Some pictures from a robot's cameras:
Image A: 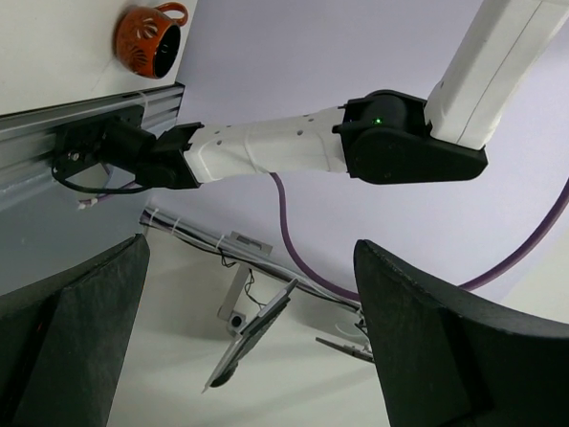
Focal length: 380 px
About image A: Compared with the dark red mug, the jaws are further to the right in the image.
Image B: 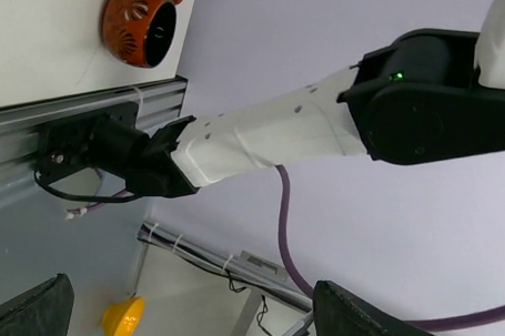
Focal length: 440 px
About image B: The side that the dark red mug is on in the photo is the left.
